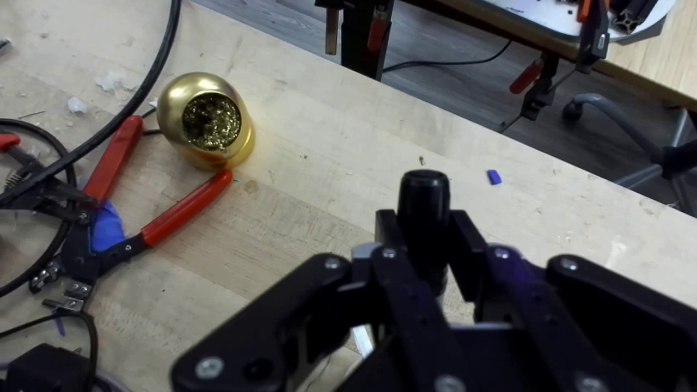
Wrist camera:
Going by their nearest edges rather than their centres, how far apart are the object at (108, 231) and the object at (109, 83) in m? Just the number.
0.107
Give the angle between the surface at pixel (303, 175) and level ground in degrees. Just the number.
0
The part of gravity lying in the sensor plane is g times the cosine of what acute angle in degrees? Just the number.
75
